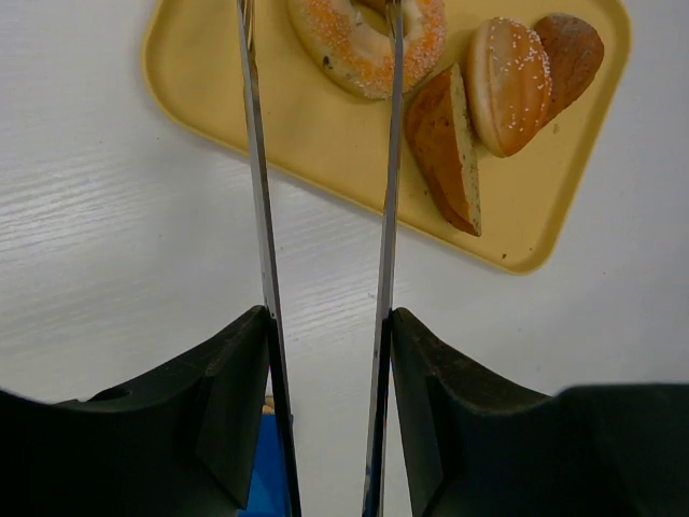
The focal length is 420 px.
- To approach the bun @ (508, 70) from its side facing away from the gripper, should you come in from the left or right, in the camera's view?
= right
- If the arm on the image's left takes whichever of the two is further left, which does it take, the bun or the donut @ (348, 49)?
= the donut
